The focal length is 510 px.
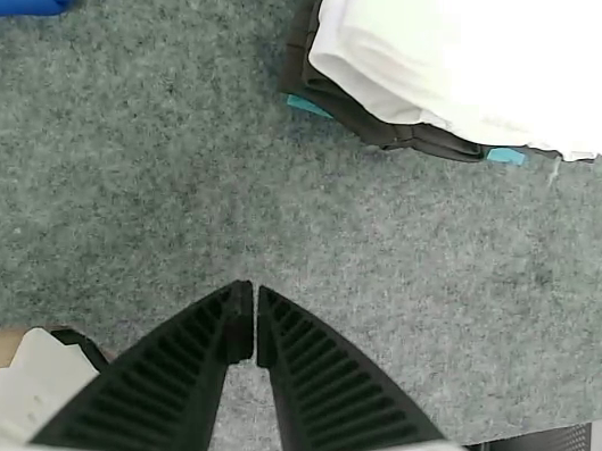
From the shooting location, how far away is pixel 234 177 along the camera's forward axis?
240mm

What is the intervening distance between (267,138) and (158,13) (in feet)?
0.23

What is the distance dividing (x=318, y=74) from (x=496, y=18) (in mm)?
68

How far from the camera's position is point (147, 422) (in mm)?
86

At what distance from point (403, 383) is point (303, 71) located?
184 mm

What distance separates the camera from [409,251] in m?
0.28

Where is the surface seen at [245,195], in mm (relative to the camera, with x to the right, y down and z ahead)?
(-27, -14, 243)

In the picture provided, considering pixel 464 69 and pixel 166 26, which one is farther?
pixel 166 26

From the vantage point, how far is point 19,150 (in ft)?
0.68

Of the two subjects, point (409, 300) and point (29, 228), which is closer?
point (29, 228)

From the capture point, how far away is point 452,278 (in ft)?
0.95

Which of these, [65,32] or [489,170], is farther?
[489,170]

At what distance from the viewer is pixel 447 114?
0.678 feet

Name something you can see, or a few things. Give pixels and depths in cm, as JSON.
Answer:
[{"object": "white shirt", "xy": [484, 43], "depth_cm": 19.1}, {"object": "dark folded garment", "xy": [370, 128], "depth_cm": 22.0}]

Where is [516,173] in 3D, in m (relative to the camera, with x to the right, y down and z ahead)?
(0.121, -0.030, 0.293)

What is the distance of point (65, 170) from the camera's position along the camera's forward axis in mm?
216

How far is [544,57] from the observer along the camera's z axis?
19.8cm

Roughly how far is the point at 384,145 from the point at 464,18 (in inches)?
2.50
